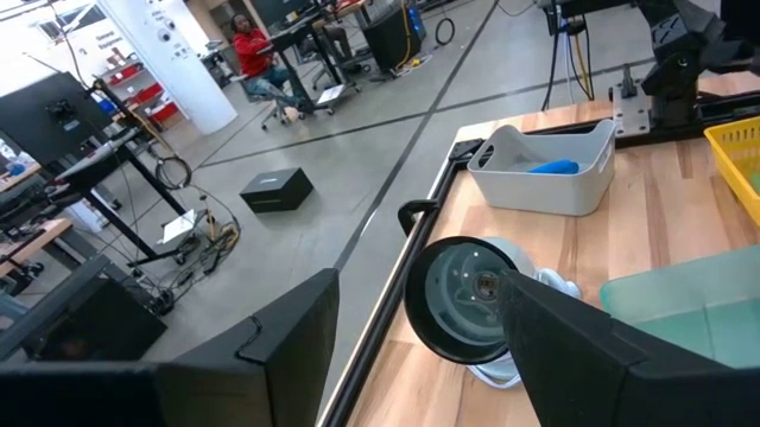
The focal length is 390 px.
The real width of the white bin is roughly two hundred ten millimetres.
